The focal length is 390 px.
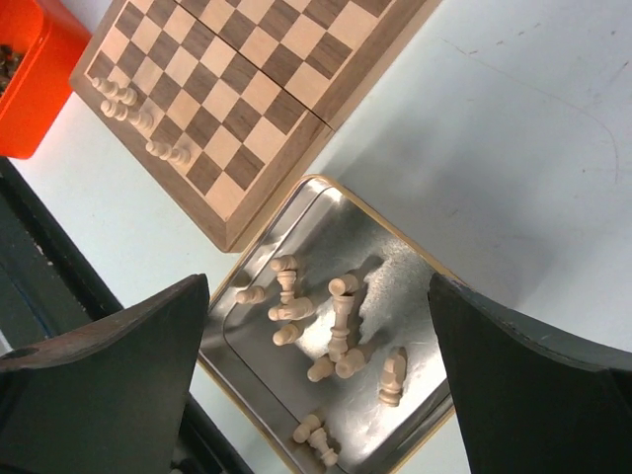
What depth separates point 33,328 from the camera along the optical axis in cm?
45.8

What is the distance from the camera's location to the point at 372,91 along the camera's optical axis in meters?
0.324

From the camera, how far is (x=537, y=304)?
274 millimetres

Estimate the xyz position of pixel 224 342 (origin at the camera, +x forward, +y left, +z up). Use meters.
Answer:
(0.358, 0.089, -0.095)

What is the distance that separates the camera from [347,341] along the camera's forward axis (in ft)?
1.048

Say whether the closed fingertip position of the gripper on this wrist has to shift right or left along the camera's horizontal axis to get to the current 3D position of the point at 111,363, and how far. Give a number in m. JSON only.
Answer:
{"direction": "left", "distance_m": 0.044}

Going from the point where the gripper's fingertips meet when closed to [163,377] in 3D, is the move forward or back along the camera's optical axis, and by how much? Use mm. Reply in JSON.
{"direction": "back", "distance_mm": 41}

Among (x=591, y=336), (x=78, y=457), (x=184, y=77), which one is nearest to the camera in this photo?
(x=78, y=457)

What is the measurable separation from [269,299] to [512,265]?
7.90 inches

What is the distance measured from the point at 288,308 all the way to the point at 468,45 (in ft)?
0.816

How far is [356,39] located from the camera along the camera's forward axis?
0.999 feet

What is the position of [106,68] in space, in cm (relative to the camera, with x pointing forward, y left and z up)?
(40.4, 22.6, 18.0)

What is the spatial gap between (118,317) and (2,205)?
1.738ft

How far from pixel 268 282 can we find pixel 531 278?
212mm

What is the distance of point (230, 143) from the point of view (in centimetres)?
34.3

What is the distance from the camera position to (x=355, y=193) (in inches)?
12.83

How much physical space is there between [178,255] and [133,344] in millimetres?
314

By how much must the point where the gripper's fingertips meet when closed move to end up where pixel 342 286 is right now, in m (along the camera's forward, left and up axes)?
(0.141, -0.018, -0.019)

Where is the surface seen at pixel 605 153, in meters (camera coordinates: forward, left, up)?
(0.263, -0.197, 0.059)

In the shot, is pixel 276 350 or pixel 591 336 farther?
pixel 276 350

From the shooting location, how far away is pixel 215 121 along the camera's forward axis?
0.349m

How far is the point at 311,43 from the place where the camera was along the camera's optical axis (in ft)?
1.044

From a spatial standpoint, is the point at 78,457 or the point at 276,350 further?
the point at 276,350

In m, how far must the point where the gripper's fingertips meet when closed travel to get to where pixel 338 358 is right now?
0.176

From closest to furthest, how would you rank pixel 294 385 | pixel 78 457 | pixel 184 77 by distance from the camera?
pixel 78 457
pixel 294 385
pixel 184 77

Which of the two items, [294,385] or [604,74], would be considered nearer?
[604,74]

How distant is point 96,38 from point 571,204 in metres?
0.482
